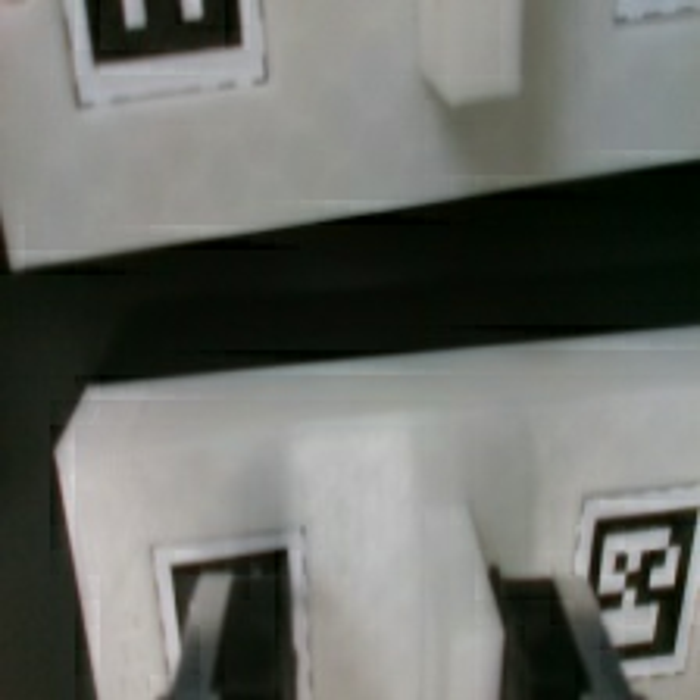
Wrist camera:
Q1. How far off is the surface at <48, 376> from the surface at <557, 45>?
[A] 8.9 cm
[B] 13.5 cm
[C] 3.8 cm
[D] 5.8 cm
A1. A

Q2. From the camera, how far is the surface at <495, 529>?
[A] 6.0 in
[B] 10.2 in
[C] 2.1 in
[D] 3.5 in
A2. D

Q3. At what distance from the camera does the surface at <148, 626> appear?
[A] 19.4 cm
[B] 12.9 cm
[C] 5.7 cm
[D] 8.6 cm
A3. D

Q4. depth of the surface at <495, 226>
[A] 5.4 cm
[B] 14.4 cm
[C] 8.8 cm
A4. C

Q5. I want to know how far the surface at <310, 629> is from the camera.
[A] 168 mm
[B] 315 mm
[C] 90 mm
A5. C

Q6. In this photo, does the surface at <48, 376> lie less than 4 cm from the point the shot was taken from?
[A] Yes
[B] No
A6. B

